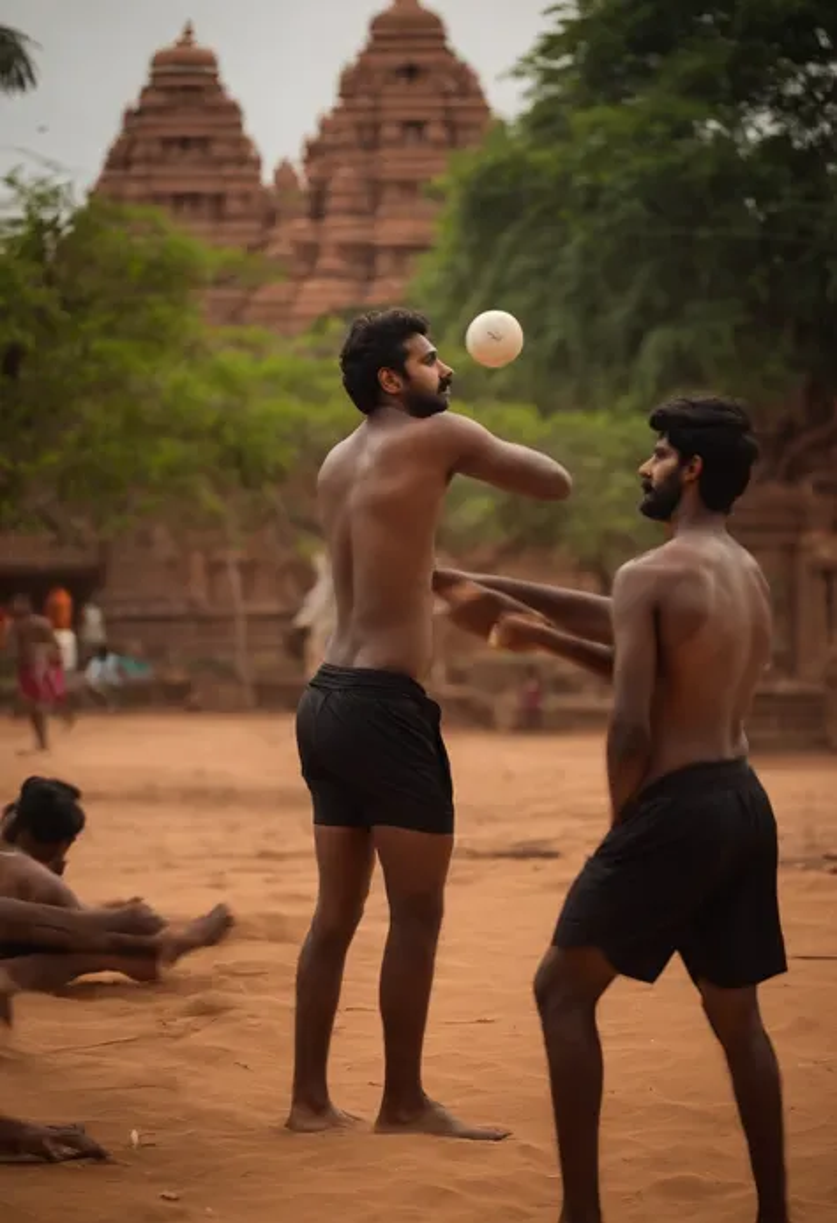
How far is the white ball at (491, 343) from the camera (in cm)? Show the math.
Edges: (465, 339), (524, 339)
Physical size ≈ 17.9 cm
Apparent size = 524 - 465 = 59 px
Focal length ≈ 2160 px
Distance = focal length · physical size / apparent size = 2160 · 17.9 / 59 = 655.3 cm
